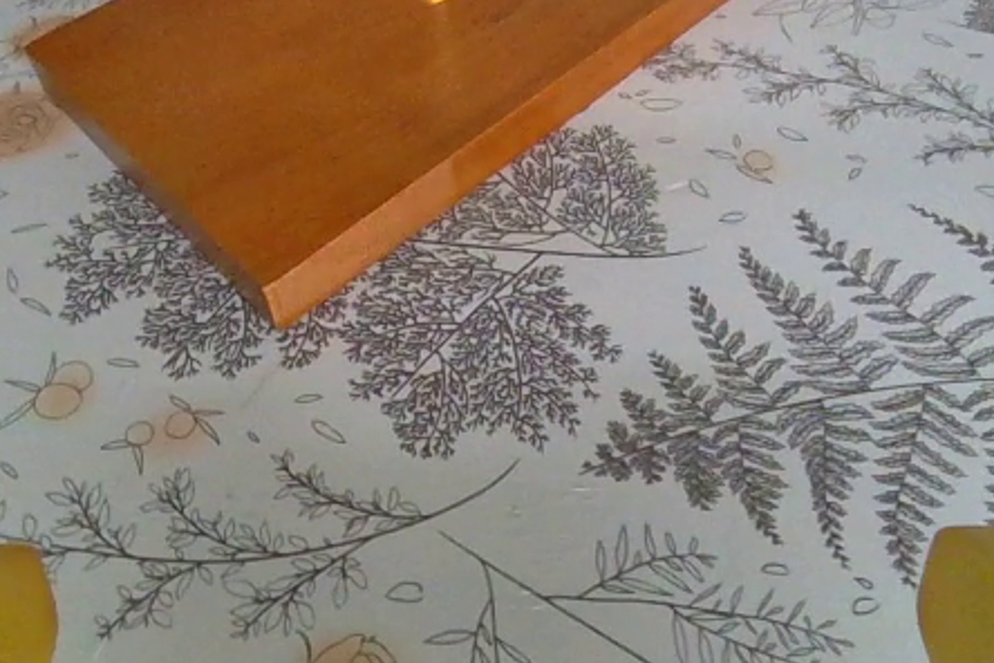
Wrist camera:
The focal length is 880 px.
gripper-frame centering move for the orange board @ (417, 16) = left: 0.6 inches, up: 1.0 inches
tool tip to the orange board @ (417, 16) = 7.3 inches
